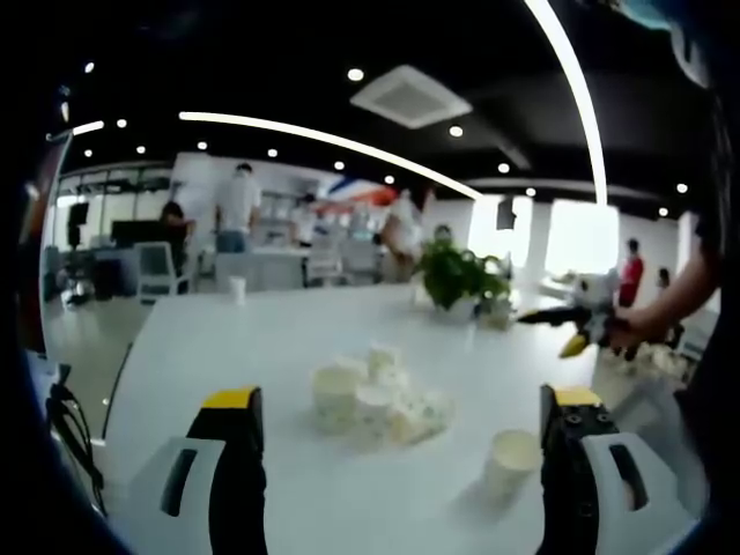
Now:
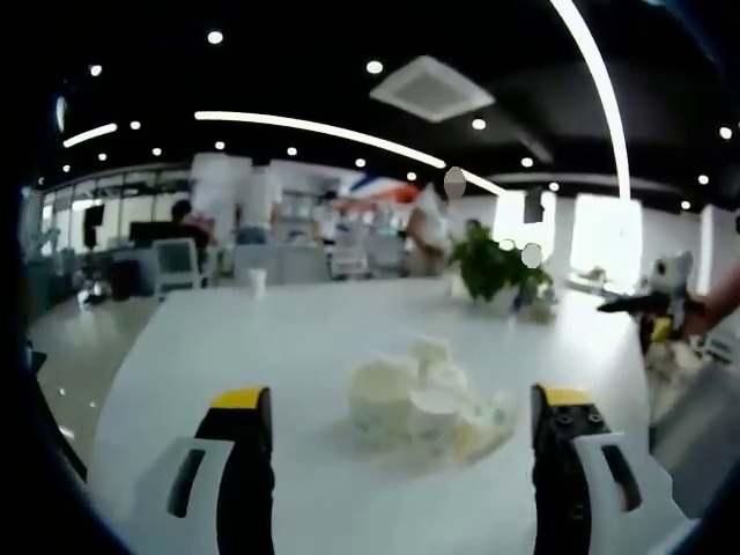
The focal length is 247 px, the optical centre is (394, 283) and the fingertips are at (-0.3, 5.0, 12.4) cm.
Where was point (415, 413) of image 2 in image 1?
[358, 404]
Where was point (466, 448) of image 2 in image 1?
[403, 435]
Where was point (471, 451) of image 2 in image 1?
[407, 438]
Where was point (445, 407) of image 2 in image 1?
[380, 401]
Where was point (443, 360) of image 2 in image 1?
[391, 364]
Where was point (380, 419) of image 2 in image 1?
[334, 408]
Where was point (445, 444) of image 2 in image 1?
[383, 430]
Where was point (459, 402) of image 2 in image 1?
[394, 398]
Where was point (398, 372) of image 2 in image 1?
[349, 373]
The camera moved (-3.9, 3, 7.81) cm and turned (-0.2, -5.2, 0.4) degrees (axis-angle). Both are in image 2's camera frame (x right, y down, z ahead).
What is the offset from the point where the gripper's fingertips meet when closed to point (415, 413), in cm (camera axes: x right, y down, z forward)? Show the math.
In image 1: (358, 404)
Lens distortion: too large to triangulate
Depth by eye ≈ 21.0 cm
Right of the camera ≈ 2.0 cm
Down from the camera ≈ 12.3 cm
From the fingertips = (right, down, depth) - fingertips = (2.0, 12.3, 21.0) - (-0.3, 5.0, 12.4) = (2.3, 7.3, 8.6) cm
Between the fingers? no
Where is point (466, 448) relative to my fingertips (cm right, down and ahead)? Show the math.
In image 1: (403, 435)
Lens distortion: too large to triangulate
Depth by eye ≈ 22.2 cm
Right of the camera ≈ 8.1 cm
Down from the camera ≈ 18.4 cm
From the fingertips = (right, down, depth) - fingertips = (8.1, 18.4, 22.2) - (-0.3, 5.0, 12.4) = (8.4, 13.4, 9.8) cm
Between the fingers? no
